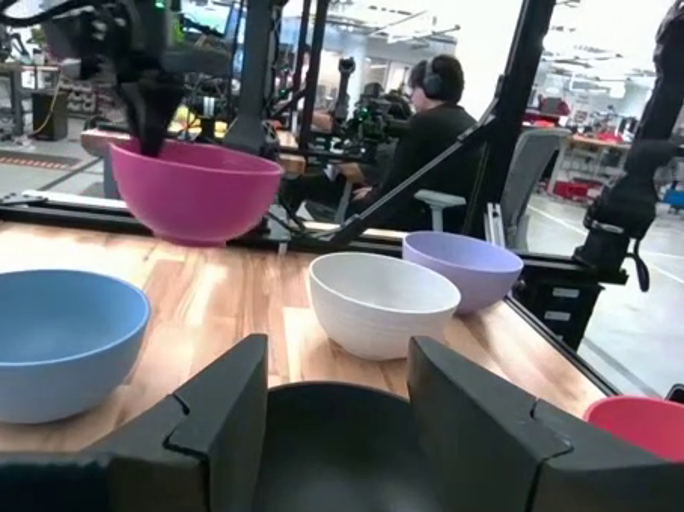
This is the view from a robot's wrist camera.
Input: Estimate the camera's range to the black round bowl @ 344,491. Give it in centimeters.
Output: 29.7cm.
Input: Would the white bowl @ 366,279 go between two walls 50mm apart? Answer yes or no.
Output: No.
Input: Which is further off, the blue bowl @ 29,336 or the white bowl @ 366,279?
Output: The white bowl.
